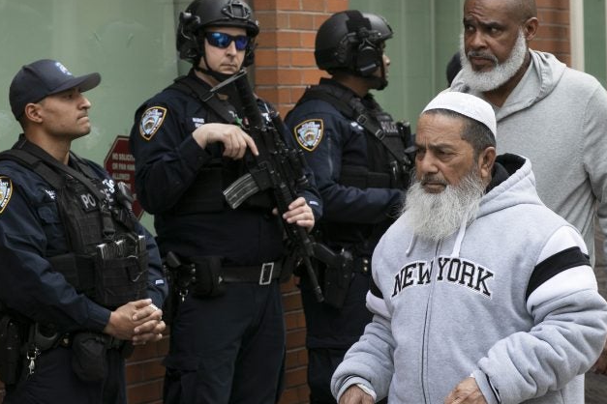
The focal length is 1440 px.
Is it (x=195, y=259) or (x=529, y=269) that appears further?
(x=195, y=259)

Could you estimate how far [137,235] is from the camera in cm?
528

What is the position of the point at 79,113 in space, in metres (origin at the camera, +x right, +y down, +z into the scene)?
(-0.81, -0.32, 5.23)

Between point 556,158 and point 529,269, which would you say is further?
point 556,158

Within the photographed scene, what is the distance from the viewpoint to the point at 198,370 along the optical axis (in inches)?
228

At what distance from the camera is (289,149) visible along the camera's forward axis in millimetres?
6033

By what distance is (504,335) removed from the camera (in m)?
3.55

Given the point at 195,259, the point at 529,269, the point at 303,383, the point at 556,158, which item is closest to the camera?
the point at 529,269

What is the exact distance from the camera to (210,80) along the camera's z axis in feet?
19.9

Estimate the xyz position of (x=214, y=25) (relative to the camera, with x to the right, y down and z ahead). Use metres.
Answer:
(-0.37, -0.73, 5.96)

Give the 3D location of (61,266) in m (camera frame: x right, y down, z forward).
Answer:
(-0.84, 0.22, 5.02)

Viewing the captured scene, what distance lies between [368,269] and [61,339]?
1997 millimetres

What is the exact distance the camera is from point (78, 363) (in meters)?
5.02

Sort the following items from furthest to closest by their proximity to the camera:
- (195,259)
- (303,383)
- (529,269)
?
1. (303,383)
2. (195,259)
3. (529,269)

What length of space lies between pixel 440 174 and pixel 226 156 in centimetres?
221

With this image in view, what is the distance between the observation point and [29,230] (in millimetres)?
4930

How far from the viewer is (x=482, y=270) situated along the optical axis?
3.56 meters

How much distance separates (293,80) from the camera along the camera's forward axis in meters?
7.19

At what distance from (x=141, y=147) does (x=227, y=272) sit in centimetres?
62

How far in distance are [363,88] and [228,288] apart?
4.86 ft

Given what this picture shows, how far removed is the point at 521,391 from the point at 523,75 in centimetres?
177

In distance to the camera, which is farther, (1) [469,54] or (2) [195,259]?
(2) [195,259]

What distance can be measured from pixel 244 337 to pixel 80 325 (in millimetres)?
1157
